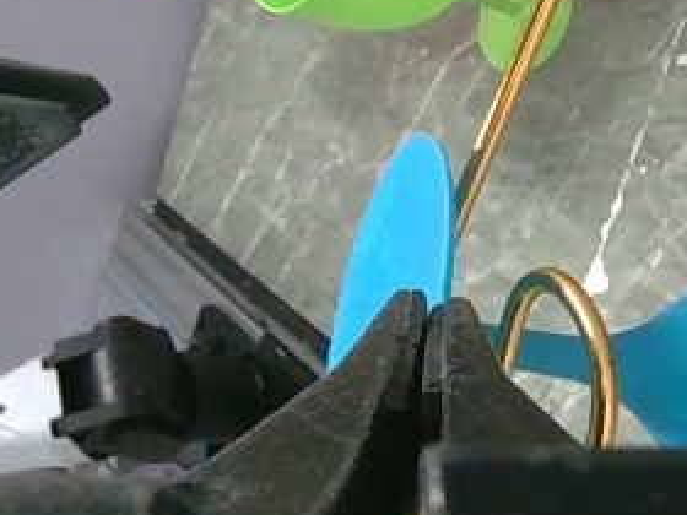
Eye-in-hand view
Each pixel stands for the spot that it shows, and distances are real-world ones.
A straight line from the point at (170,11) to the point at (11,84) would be 54.6 centimeters long.
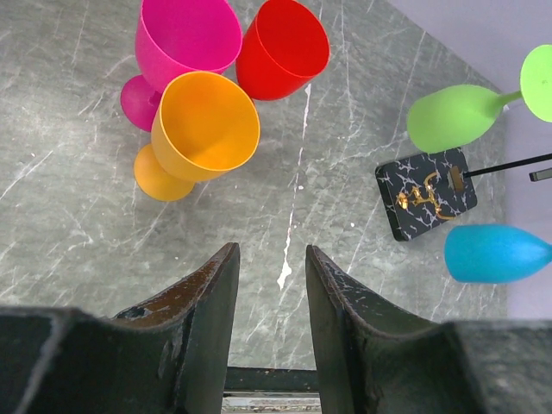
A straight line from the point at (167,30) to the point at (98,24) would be 14.2 centimeters long.
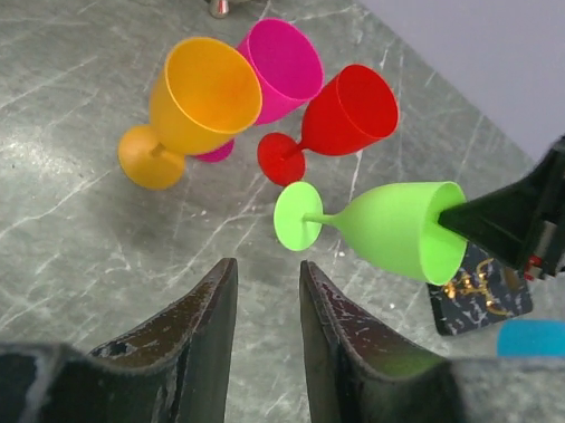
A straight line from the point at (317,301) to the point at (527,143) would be 99.7 centimeters long.
